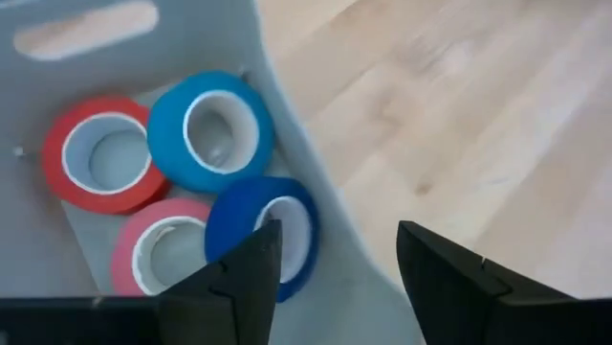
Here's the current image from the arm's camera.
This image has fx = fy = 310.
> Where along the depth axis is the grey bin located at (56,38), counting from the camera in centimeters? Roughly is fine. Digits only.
14
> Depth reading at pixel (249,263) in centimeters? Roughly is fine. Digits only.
7
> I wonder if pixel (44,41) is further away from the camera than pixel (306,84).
nope
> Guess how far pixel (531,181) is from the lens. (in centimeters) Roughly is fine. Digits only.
24
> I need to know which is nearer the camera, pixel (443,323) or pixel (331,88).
pixel (443,323)
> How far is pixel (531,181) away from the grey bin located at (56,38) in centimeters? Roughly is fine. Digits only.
31
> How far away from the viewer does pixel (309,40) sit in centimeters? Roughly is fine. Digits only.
22
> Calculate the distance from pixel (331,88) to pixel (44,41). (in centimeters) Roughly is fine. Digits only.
16
